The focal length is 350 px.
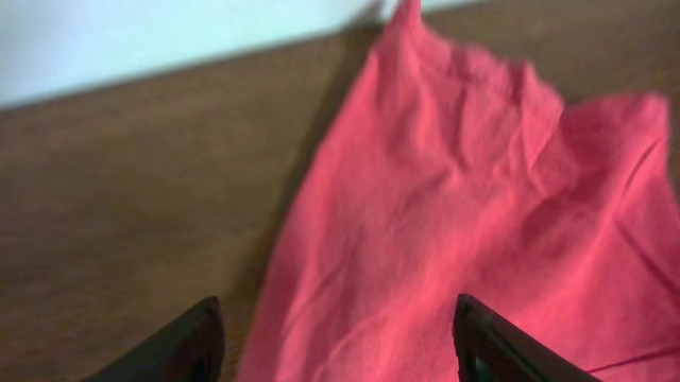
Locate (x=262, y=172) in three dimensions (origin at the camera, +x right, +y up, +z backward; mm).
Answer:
(-34, 9, -152)

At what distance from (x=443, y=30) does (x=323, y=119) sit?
0.305 feet

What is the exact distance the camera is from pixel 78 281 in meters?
0.127

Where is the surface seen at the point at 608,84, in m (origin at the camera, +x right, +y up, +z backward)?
(0.159, 0.064, -0.202)

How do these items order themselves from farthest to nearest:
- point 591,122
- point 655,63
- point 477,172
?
1. point 655,63
2. point 591,122
3. point 477,172

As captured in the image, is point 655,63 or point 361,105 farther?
point 655,63

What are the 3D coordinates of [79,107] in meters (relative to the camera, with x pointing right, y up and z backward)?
(-0.113, 0.037, -0.148)

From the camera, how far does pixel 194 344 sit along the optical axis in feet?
0.254

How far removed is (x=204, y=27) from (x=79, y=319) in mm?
129

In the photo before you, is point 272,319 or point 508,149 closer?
point 272,319

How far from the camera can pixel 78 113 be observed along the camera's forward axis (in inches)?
5.80

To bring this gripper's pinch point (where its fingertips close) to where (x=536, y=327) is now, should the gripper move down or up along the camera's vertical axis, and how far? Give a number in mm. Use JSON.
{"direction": "down", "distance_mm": 24}

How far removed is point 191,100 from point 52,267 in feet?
0.283

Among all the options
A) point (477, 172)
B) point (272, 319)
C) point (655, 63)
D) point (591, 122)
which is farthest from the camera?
point (655, 63)

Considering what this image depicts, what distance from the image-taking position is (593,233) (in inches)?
6.38

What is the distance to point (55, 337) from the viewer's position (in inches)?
4.76

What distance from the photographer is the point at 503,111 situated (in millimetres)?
178

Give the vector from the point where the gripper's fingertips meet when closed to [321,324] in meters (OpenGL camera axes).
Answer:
(-0.006, -0.018, -0.040)

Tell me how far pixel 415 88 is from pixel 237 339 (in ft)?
0.461

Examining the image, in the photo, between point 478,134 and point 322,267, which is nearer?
point 322,267

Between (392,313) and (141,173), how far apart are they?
119 mm

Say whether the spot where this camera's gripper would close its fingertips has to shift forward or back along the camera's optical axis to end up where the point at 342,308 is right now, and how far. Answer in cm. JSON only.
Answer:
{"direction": "forward", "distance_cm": 4.2}

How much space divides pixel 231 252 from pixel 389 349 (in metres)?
0.074

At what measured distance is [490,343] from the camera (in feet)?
0.240

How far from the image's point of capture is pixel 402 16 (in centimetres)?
19.1

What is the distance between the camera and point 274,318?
134 millimetres

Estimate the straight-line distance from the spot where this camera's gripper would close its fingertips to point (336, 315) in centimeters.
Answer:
4.4
